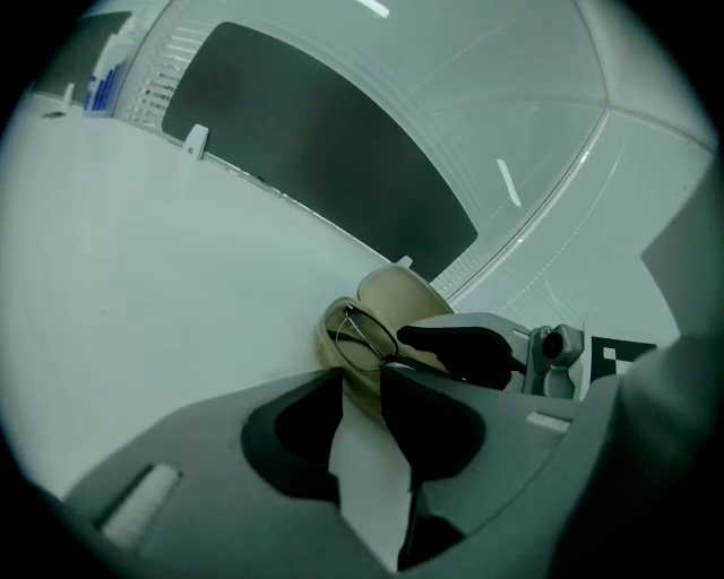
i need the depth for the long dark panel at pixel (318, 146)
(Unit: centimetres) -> Roughly 24.2 cm from the viewpoint.
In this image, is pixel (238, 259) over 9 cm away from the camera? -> Yes.
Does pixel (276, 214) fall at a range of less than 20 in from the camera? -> Yes.
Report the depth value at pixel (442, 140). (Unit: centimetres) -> Somewhere near 29.0 cm.
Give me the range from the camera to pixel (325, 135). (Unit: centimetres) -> Roughly 23.1 cm from the viewpoint.
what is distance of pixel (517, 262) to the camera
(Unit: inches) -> The camera is 20.6 in from pixel (517, 262).
